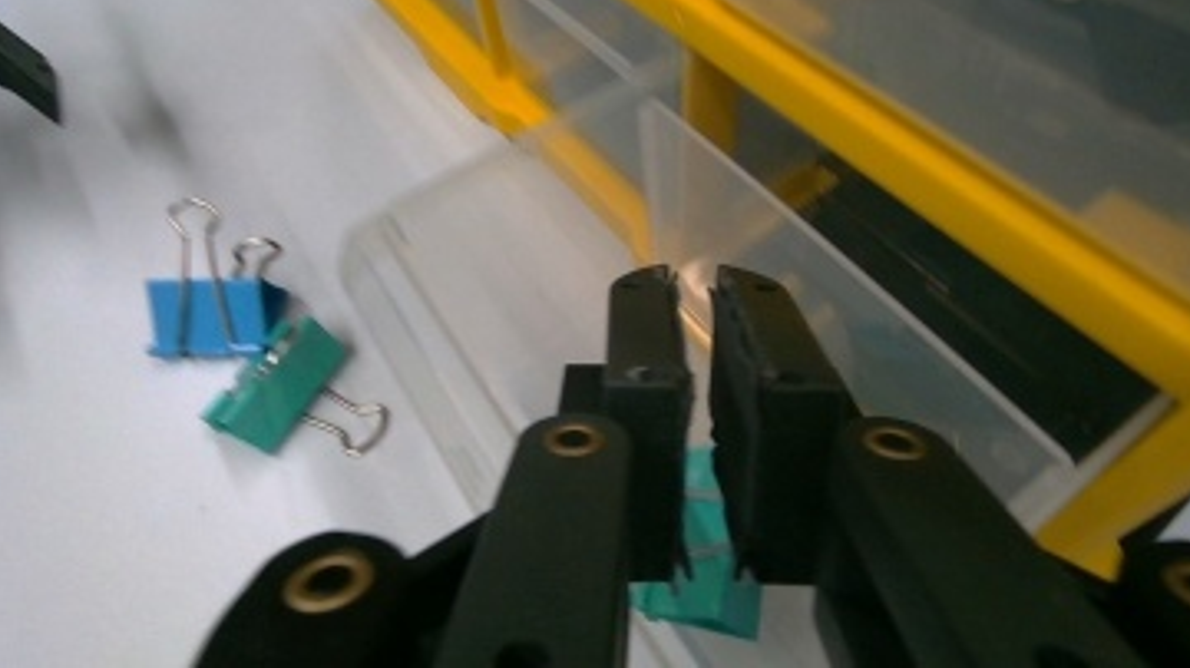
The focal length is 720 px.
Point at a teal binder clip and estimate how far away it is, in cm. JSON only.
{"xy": [259, 411], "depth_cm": 22.2}
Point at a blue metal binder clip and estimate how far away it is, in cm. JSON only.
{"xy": [216, 312], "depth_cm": 24.8}
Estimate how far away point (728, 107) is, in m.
0.192
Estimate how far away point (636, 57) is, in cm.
18.5
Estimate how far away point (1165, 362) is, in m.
0.104
